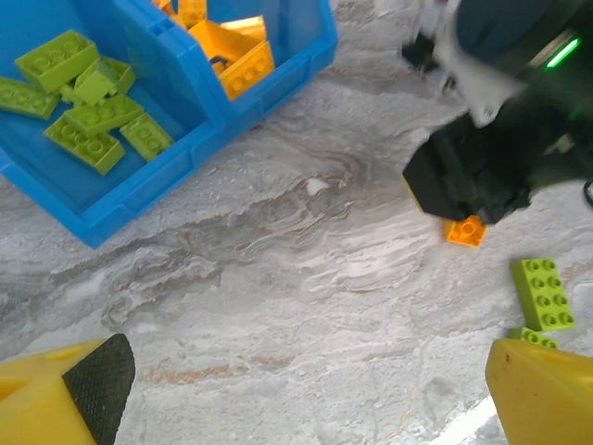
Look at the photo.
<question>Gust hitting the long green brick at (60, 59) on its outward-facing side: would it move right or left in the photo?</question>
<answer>right</answer>
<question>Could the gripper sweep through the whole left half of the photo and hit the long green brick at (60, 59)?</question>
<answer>yes</answer>
